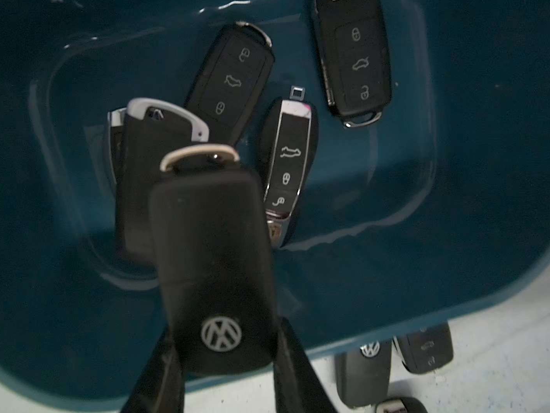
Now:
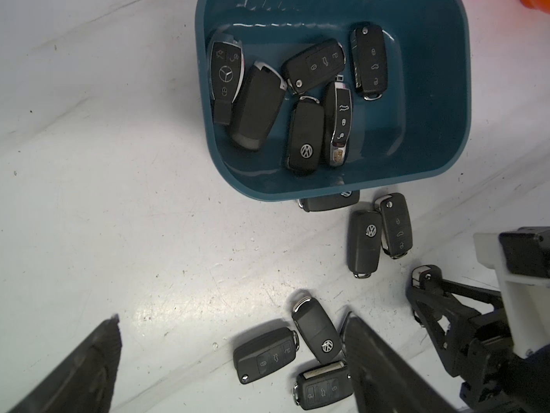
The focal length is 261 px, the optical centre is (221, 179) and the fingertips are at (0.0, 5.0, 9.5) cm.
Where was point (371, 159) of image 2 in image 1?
[356, 233]
